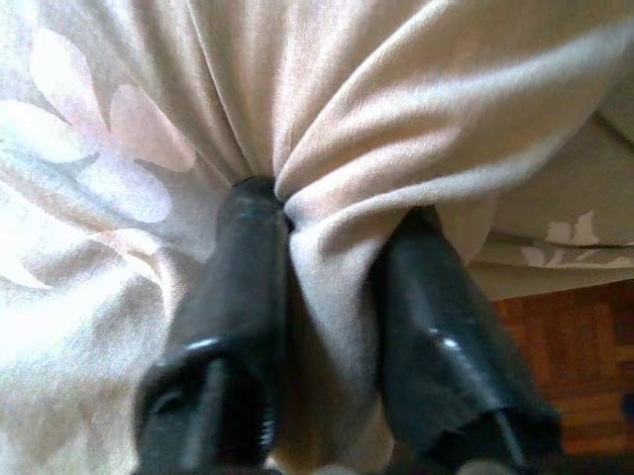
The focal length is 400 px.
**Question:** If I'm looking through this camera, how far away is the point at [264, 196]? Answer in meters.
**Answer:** about 0.077 m

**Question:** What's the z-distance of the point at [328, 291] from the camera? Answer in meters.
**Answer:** about 0.062 m

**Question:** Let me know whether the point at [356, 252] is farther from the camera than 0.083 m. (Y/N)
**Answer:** N

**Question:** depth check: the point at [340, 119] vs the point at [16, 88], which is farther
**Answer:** the point at [16, 88]

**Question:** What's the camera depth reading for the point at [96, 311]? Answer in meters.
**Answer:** about 0.091 m

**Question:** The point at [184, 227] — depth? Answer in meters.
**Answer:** about 0.090 m

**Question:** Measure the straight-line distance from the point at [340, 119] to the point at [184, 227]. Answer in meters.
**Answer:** about 0.046 m

